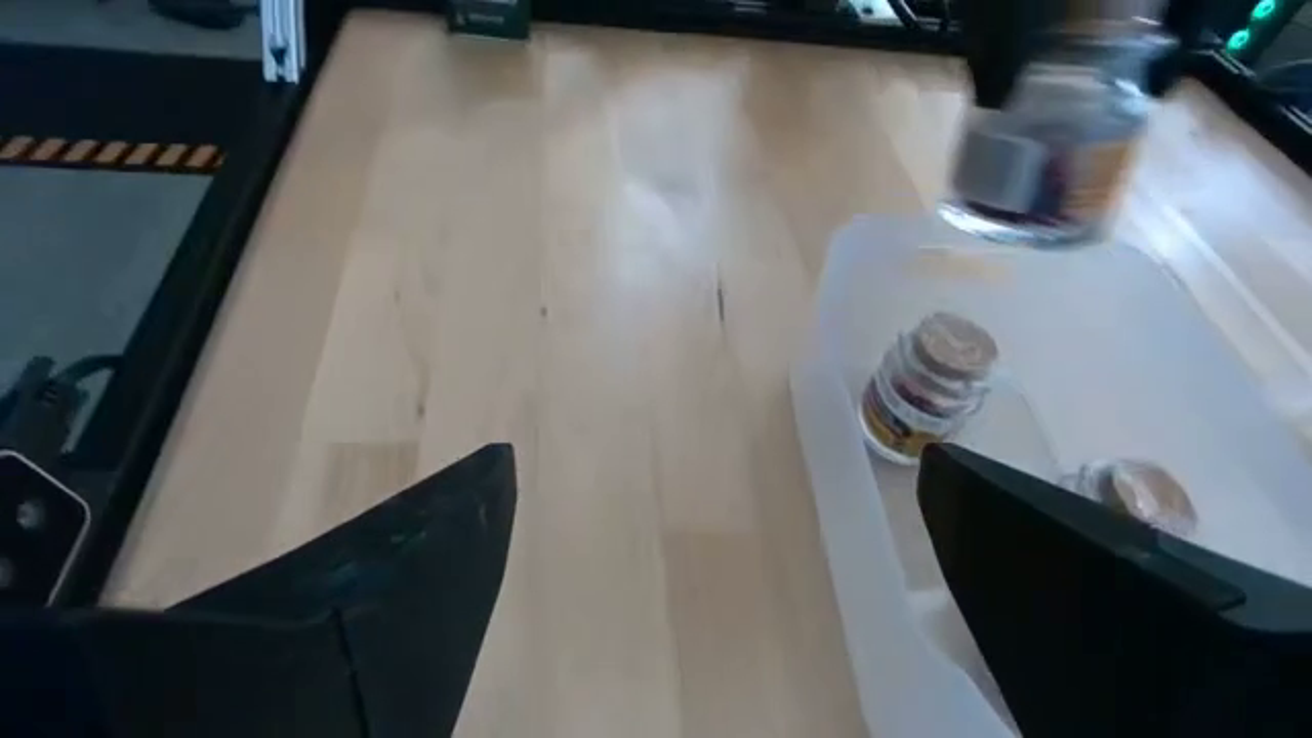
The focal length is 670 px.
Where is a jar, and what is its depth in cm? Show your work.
Location: (927, 388)
Edges: (867, 443), (982, 328)
Size in pixels = √((982 - 867)² + (443 - 328)²) = 163 px
Actual size ≈ 6.4 cm
Depth = focal length × actual size / size in pixels = 670 × 6.4 / 163 = 26.3 cm
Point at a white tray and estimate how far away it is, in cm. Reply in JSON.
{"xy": [1132, 382], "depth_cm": 33.7}
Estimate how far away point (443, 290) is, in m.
0.319
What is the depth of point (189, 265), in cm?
30.3
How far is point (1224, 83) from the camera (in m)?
0.561
